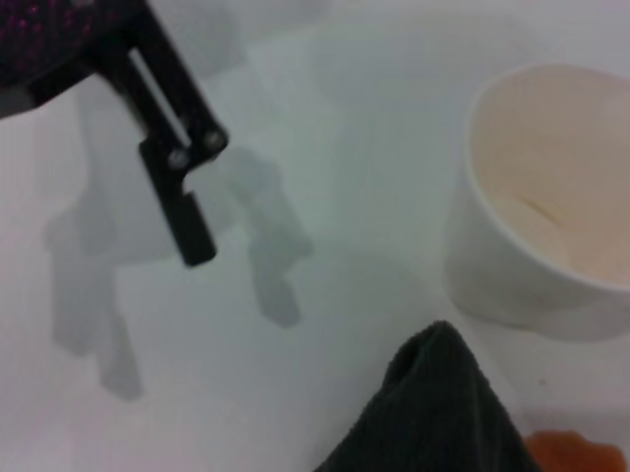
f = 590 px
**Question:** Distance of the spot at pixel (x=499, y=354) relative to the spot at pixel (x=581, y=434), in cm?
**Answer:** 4.0

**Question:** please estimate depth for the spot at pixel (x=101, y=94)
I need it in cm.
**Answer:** 25.9

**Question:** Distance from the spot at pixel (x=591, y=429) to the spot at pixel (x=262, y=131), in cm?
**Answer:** 17.6

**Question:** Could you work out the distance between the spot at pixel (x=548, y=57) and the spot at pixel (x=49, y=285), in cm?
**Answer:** 23.9

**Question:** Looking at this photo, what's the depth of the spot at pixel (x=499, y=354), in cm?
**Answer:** 23.1

